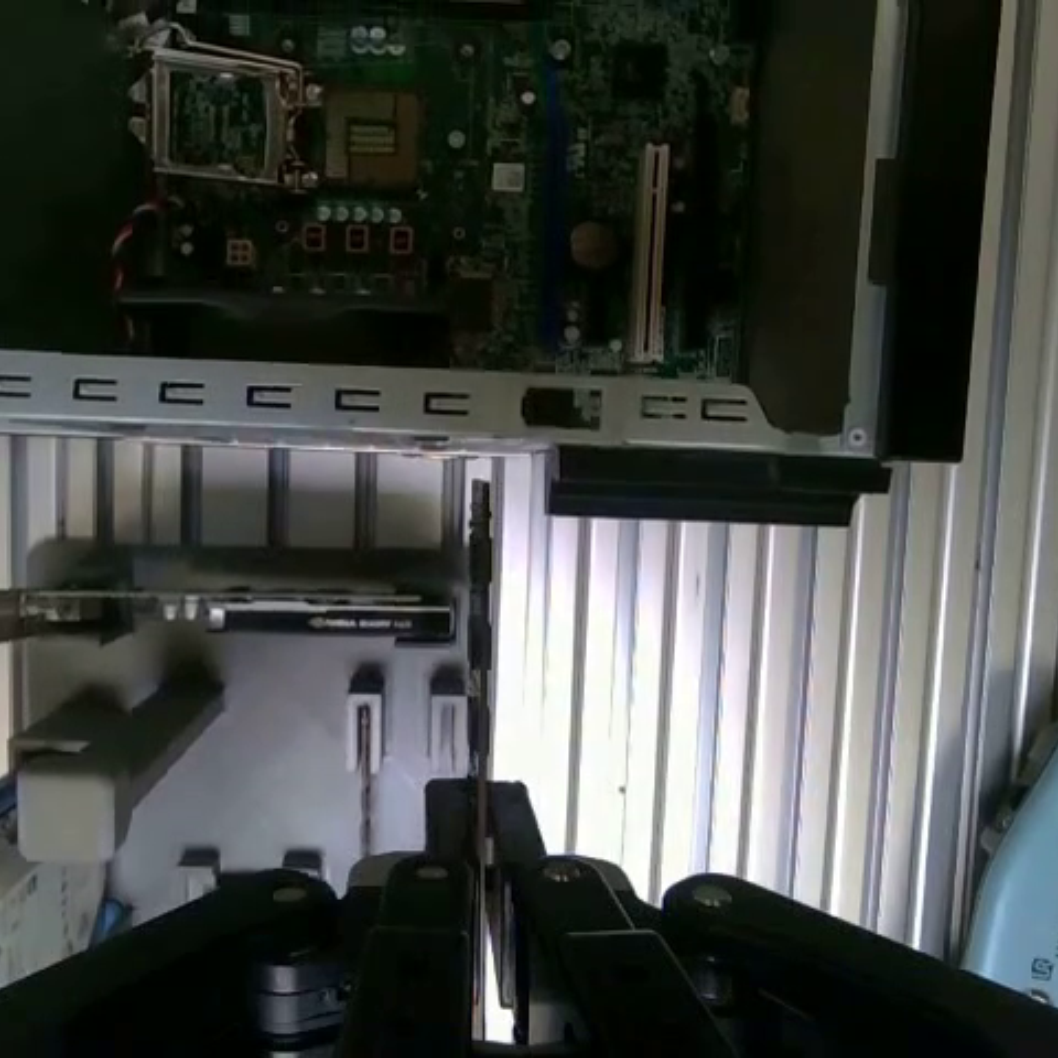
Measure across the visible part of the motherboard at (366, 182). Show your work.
Physical span ≈ 24.6 cm
Edges: (150, 178), (745, 190)
Span in pixels = √((745 − 150)² + (190 − 178)²) = 595 px
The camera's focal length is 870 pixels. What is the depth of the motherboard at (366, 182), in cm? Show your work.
Distance from the camera = focal length × physical span ÷ span in pixels = 870 × 24.6 ÷ 595 = 36.0 cm
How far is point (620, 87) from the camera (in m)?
0.359
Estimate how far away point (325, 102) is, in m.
0.362
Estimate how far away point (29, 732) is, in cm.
36.8
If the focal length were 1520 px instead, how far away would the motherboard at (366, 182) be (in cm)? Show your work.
Distance from the camera = focal length × physical span ÷ span in pixels = 1520 × 24.6 ÷ 595 = 62.8 cm
